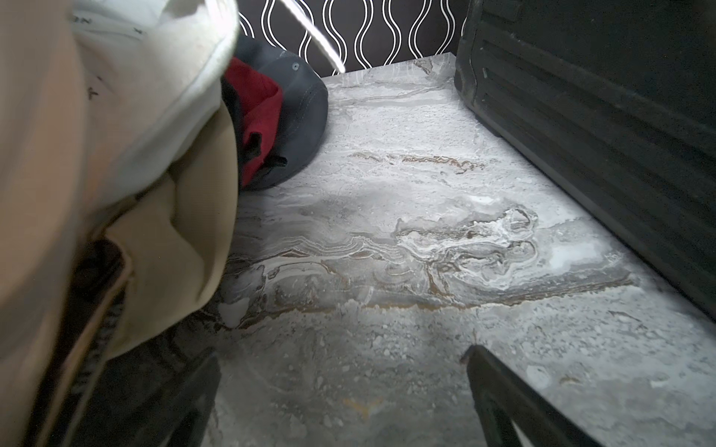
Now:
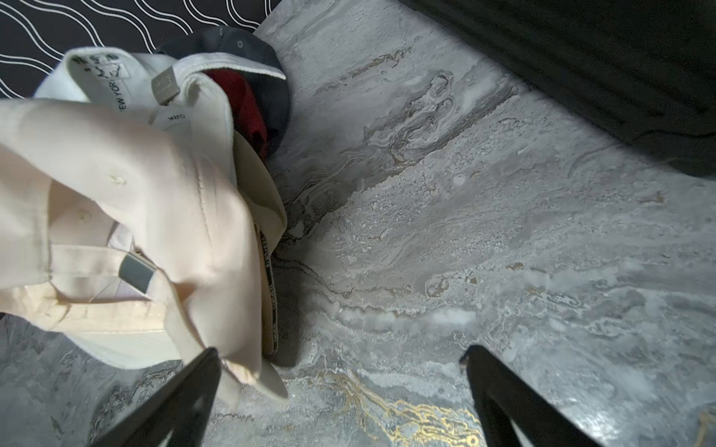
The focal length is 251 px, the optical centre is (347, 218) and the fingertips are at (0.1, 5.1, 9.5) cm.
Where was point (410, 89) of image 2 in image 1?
[475, 206]
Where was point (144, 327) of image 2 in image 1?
out of view
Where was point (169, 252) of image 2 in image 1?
out of view
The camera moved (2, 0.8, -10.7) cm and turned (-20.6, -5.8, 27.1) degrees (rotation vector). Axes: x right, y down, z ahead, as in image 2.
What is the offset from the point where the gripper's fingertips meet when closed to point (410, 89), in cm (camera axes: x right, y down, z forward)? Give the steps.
In image 1: (475, 206)
Lens distortion: small
Corrected for the turn = (475, 206) rotated by (20.6, 5.8, -27.1) degrees = (481, 30)
Shift in x = 481 − 410 = 71 px
Pixels from centre = 481 − 347 = 134 px
Depth = (focal length × move right − pixels from centre × move ahead) ÷ shift = (251 × 2 − 134 × (-10.7)) ÷ 71 = (502 − (-1433.8)) ÷ 71 = 1935.8 ÷ 71 = 27.3 cm
Right of the camera ≈ 6.9 cm
Down from the camera ≈ -13.1 cm
Offset = (right, down, depth) − fingertips = (6.9, -13.1, 27.3) − (0.1, 5.1, 9.5) = (6.8, -18.2, 17.8) cm
Would the fingertips close on that exact spot? no
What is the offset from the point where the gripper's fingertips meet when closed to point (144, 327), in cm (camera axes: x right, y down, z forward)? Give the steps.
In image 1: out of view, so can't triangulate
Depth by eye ≈ 20.3 cm
Right of the camera ≈ -16.4 cm
Down from the camera ≈ 8.3 cm
Offset = (right, down, depth) − fingertips = (-16.4, 8.3, 20.3) − (0.1, 5.1, 9.5) = (-16.5, 3.2, 10.8) cm
Would the fingertips close on that exact spot? no
